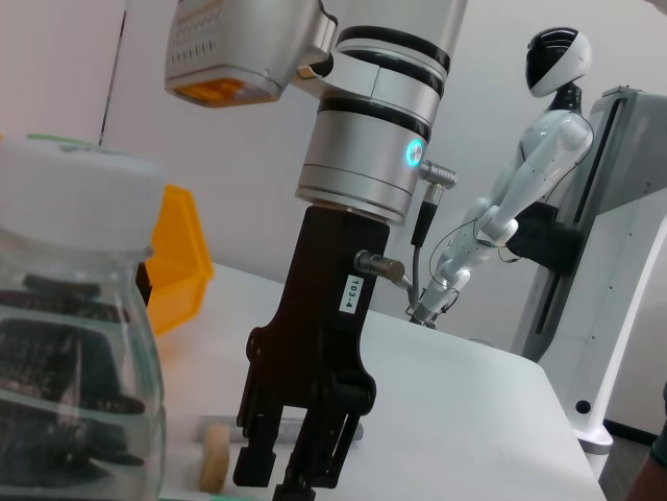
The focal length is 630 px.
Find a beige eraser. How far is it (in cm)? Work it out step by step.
Location: (216, 456)
Endpoints: (202, 457), (228, 459)
Size in pixels = sqrt((228 - 202)^2 + (459 - 457)^2) = 26 px
Physical size ≈ 1.4 cm
Distance = focal length * physical size / size in pixels = 630 * 1.4 / 26 = 33.9 cm
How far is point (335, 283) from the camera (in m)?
0.31
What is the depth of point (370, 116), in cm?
31.4
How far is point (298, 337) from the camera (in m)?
0.32
